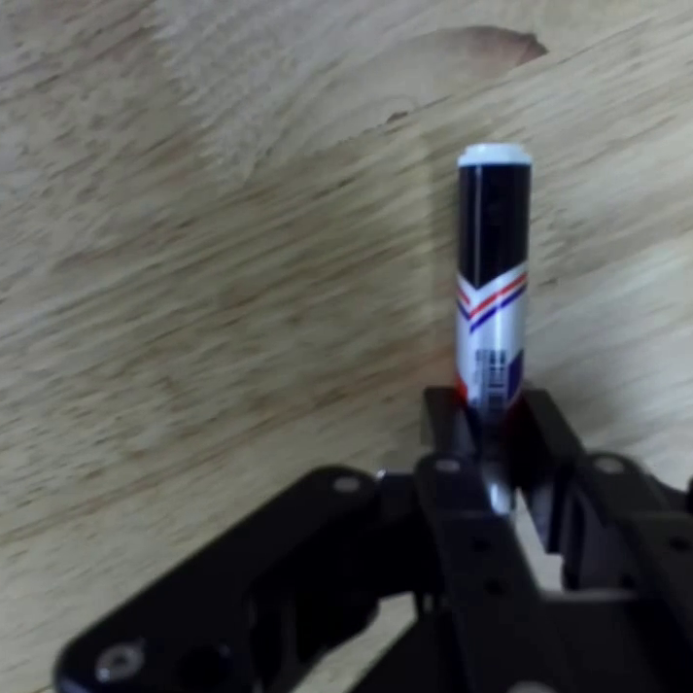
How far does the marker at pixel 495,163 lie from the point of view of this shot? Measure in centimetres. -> roughly 15.1 centimetres
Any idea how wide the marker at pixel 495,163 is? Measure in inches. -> roughly 0.6 inches
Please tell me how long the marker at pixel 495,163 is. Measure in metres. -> roughly 0.061 metres
